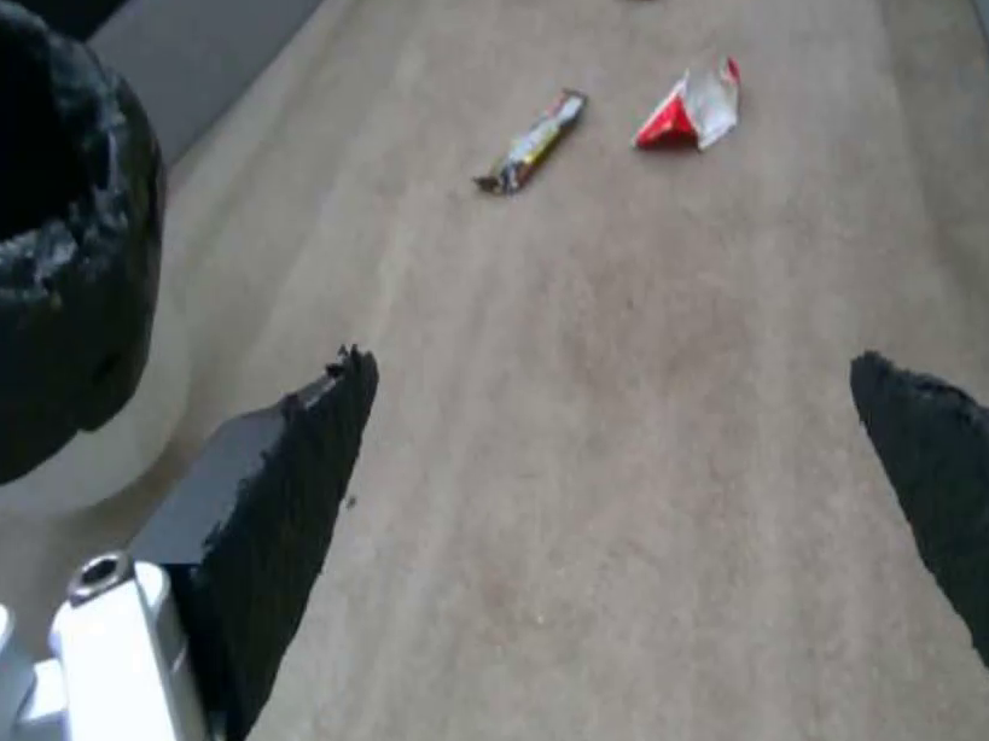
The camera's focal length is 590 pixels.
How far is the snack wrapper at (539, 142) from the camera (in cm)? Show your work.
Actual span: about 18.1 cm
Endpoints: (488, 192), (586, 97)
Apparent span = sqrt((586 - 488)^2 + (192 - 97)^2) = 136 px
Depth = focal length * actual span / apparent span = 590 * 18.1 / 136 = 78.5 cm
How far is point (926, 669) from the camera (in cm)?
41.0
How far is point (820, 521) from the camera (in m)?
0.48
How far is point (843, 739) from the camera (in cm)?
39.9
